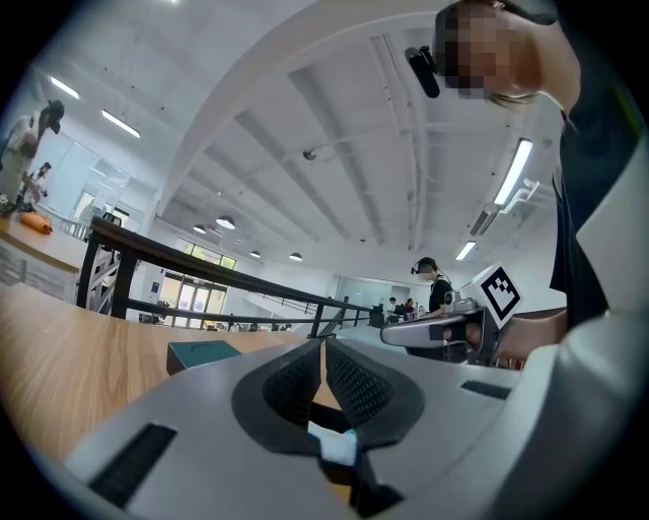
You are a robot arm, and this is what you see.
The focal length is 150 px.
camera to pixel x=407, y=276 distance pls
Give it in m.

5.20 meters.

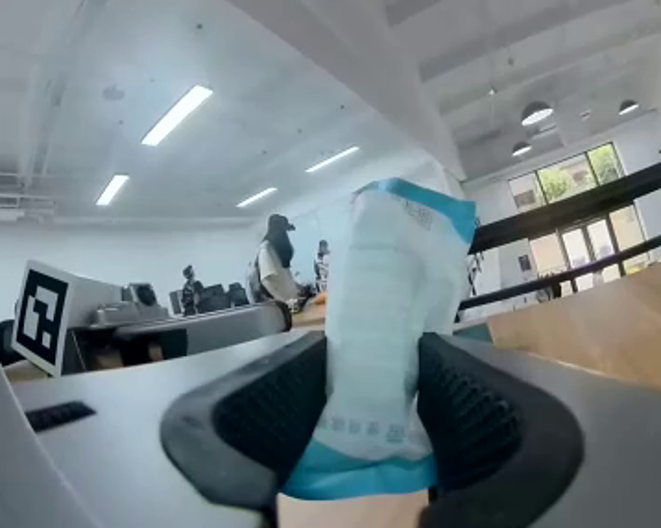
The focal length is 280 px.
camera to pixel x=593, y=130 distance pls
Give it in m.

4.56 meters.

